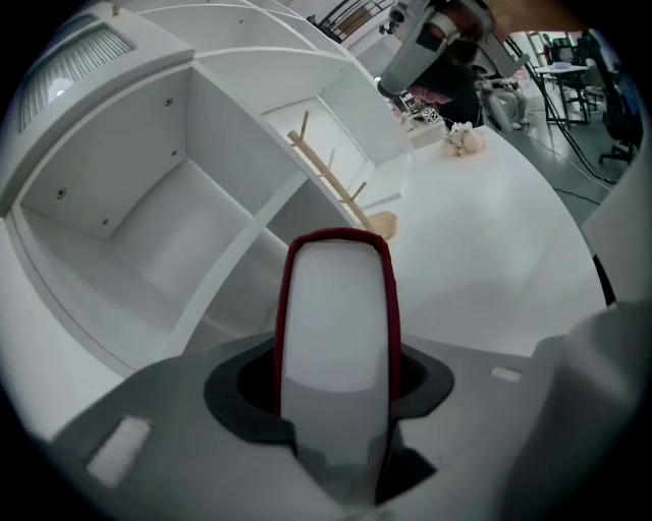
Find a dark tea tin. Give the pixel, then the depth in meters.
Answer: not found
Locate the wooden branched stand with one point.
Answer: (x=336, y=184)
